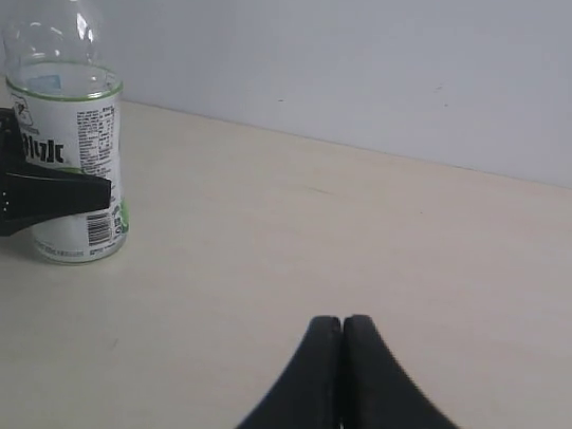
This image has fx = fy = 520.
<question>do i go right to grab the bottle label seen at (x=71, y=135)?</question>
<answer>no</answer>
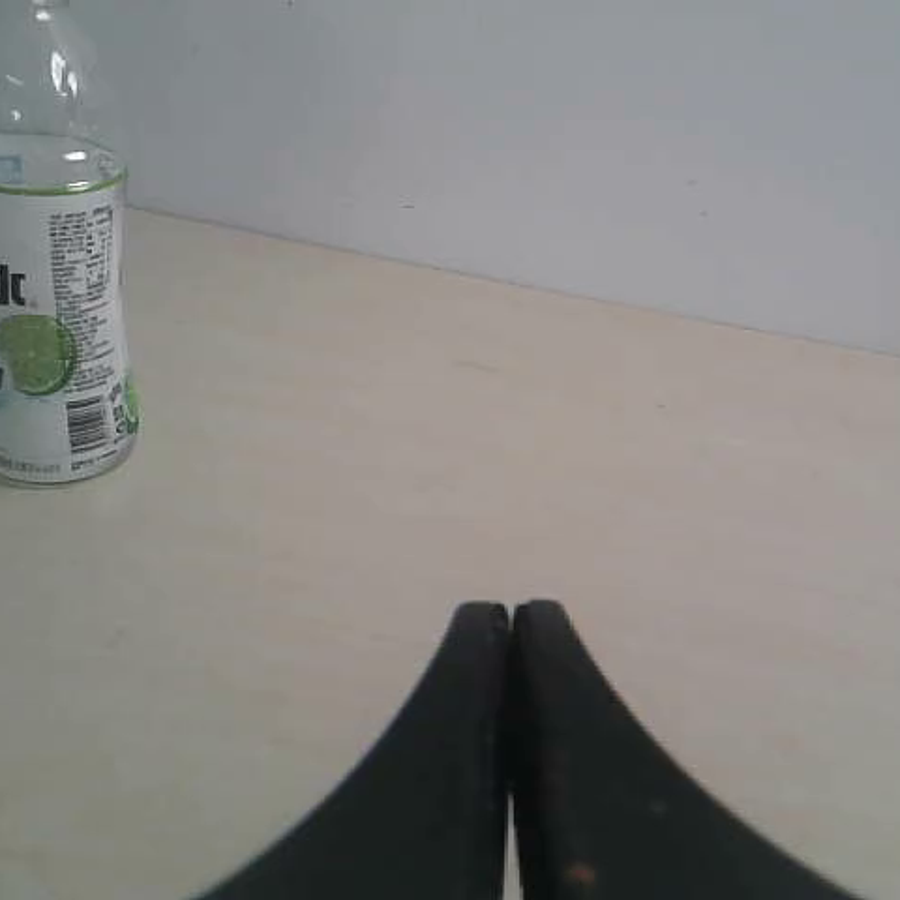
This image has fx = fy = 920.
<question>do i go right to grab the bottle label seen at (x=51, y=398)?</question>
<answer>no</answer>
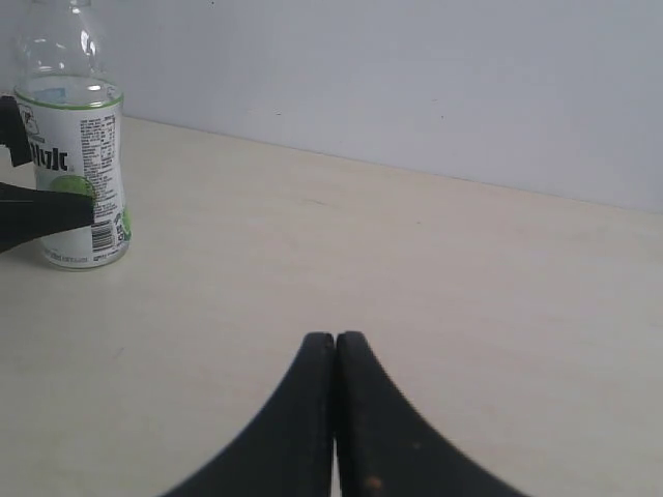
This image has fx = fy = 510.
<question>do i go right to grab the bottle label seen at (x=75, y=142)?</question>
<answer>no</answer>
